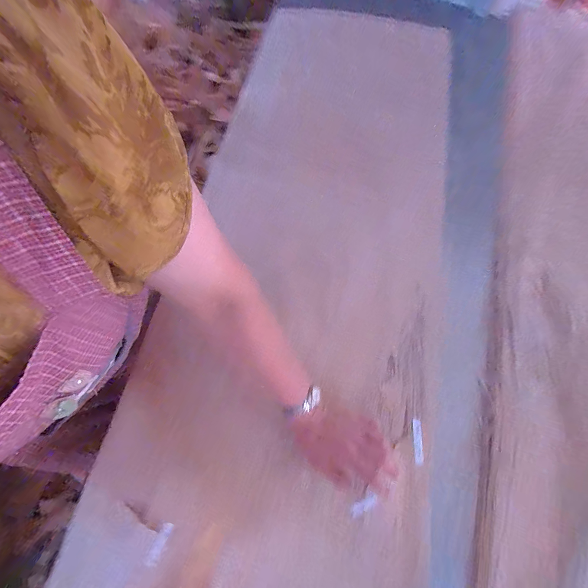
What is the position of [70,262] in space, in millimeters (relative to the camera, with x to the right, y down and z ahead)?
(-130, -18, 169)

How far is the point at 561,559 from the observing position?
416 mm

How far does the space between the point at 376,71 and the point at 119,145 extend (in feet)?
0.914

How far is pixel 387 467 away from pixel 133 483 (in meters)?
0.387

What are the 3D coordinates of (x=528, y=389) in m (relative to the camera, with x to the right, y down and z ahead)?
(0.389, 0.158, 0.484)

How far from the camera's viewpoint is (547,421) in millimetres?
472

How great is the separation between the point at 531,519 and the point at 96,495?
2.142 ft

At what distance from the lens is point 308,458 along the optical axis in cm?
45.1

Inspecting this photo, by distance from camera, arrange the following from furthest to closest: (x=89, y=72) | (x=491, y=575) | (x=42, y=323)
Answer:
(x=491, y=575)
(x=42, y=323)
(x=89, y=72)

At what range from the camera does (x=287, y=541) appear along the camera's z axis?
16.77 inches

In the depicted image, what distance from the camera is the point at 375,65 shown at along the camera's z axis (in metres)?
0.290

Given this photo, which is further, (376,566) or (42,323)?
(376,566)

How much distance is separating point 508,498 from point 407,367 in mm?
236

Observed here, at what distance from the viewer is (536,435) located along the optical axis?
1.540 feet

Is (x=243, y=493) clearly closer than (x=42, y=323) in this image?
No

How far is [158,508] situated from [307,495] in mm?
226

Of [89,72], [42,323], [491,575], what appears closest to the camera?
[89,72]

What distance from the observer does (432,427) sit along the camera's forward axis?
0.484m

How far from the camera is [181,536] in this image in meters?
0.425

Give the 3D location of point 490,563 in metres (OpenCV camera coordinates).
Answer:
(0.288, 0.396, 0.429)

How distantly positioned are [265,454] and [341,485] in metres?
0.125

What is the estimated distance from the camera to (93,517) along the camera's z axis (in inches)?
16.95

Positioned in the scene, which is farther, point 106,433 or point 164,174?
point 106,433
